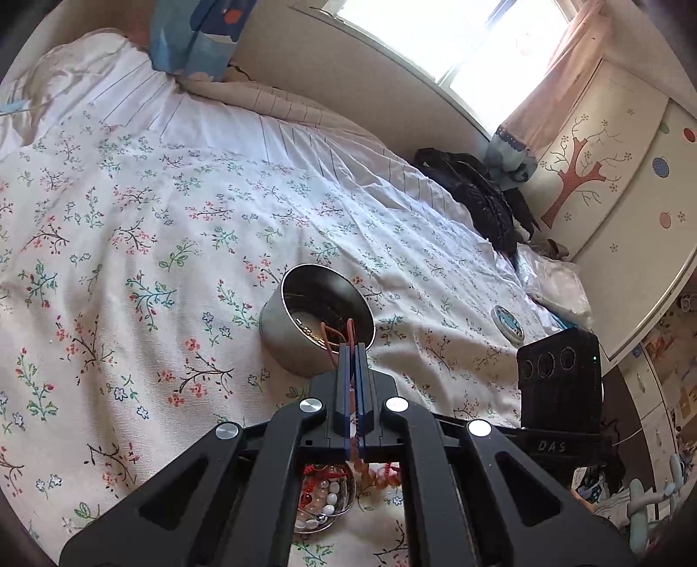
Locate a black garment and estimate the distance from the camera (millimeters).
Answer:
(474,201), 929 millimeters

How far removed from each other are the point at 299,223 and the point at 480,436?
0.331 m

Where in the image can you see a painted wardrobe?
[610,174]

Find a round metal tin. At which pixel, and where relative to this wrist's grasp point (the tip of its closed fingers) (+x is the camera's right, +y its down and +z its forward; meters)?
[317,318], offset (-0.029, 0.001, 0.148)

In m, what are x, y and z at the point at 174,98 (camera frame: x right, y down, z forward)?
(-0.446, -0.480, 0.462)

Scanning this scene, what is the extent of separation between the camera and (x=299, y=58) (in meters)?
0.718

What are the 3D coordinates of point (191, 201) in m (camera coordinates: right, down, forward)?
(-0.192, -0.103, 0.283)

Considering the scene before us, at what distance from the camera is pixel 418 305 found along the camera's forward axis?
1.200 feet

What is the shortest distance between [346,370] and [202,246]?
0.212 m

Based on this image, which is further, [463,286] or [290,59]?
[290,59]

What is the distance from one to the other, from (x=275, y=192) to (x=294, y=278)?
0.753 feet

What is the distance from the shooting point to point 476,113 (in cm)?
115.2

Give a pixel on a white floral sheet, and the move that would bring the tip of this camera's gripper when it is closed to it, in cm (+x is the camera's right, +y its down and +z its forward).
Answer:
(130, 244), offset (-20.0, -7.2, 5.7)

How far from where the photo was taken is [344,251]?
35.2 cm

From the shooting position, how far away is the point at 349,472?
167 millimetres

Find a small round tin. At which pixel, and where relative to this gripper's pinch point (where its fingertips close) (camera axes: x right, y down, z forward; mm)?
(507, 320), offset (353, 45, 377)

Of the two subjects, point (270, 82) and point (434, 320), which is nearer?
point (434, 320)

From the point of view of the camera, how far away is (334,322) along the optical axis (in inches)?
10.89

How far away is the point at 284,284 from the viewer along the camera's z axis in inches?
9.18

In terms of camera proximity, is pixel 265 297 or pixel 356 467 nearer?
pixel 356 467

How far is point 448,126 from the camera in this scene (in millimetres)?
1091

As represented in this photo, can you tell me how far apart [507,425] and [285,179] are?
548 millimetres
